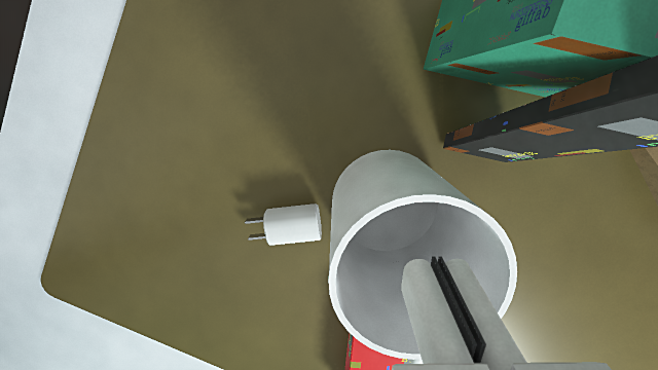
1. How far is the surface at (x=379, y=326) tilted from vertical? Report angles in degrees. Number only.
0
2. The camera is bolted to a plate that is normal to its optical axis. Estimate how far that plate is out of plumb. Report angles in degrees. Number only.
74
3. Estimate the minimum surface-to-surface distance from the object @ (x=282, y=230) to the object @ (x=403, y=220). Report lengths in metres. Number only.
0.010
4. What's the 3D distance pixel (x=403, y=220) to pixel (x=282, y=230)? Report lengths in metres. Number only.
0.088
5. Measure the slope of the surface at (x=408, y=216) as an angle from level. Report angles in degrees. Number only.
0
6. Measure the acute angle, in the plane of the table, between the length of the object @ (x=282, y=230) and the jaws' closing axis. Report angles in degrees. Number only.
7
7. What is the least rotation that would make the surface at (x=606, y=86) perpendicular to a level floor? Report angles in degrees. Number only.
0
